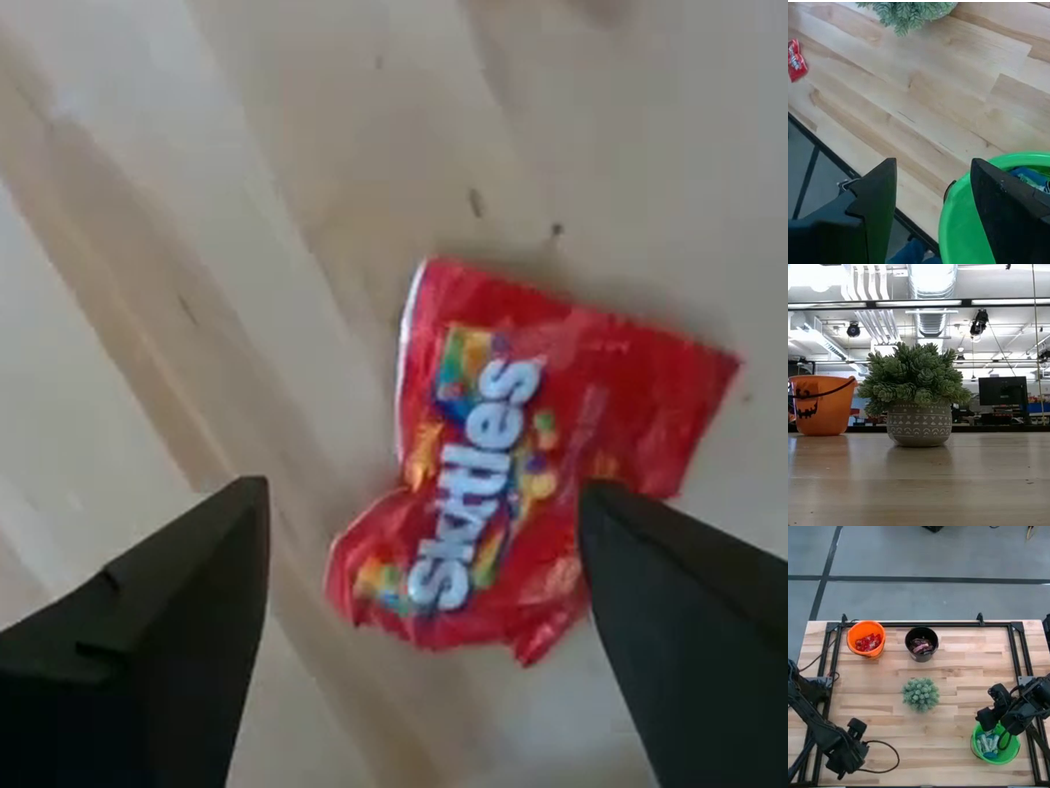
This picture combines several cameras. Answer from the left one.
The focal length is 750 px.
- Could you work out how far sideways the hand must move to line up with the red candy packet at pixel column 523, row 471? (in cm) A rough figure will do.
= 2 to the right
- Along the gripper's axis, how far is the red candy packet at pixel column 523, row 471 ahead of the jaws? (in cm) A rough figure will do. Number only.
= 4
